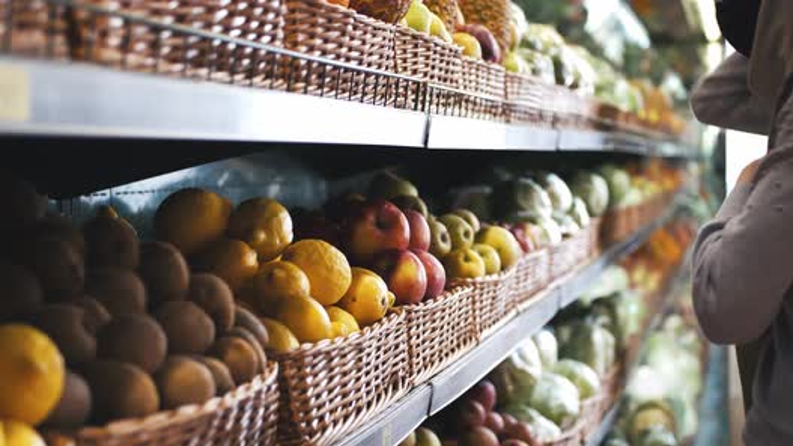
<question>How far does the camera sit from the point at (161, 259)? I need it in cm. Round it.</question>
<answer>127 cm</answer>
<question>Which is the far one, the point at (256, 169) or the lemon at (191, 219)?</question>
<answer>the point at (256, 169)</answer>
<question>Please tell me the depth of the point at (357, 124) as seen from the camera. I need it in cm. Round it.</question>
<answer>141 cm</answer>
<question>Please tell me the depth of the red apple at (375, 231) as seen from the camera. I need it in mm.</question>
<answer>1786 mm</answer>
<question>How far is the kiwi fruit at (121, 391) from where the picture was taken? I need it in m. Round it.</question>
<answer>1.13 m</answer>
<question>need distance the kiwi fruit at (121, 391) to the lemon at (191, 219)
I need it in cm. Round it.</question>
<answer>41 cm</answer>
